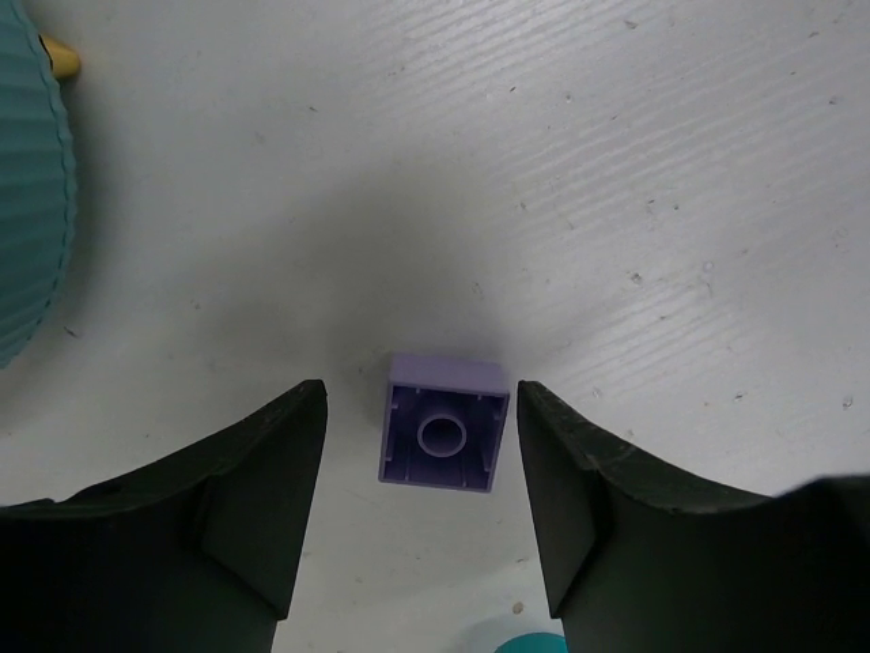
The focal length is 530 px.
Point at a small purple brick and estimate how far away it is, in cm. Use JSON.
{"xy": [445, 415], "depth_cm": 14.1}
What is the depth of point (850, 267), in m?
0.149
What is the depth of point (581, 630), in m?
0.087
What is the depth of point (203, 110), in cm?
13.5
